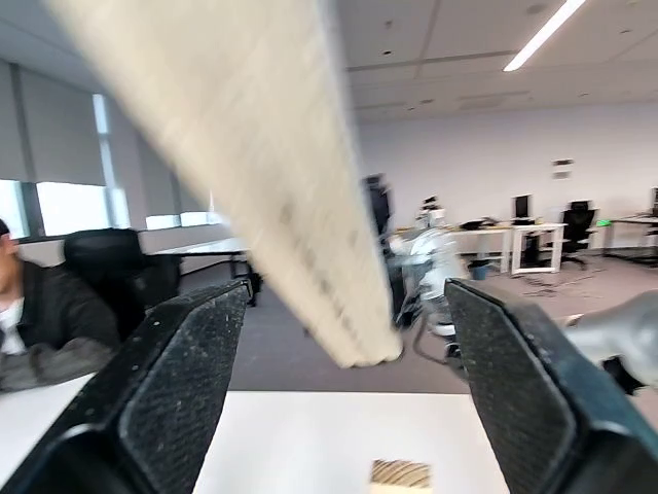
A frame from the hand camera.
- How far does the camera sit from the surface at (304,46), in centimeters? Answer in JSON.
- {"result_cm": 10.4}
- In terms of distance to the camera, which is greater: the surface at (249,55) or the surface at (194,349)? Answer in JSON.
- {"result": "surface at (249,55)"}
- Which one is farther, camera-wise: the surface at (24,269) or the surface at (157,380)? Answer in JSON.
- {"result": "surface at (24,269)"}
- Estimate depth: the surface at (197,351). Report lengths in centimeters. Answer in JSON.
- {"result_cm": 6.8}
- How far into the scene is the surface at (462,294), counting from the camera, in centimeters? Answer in JSON.
- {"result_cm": 8.9}
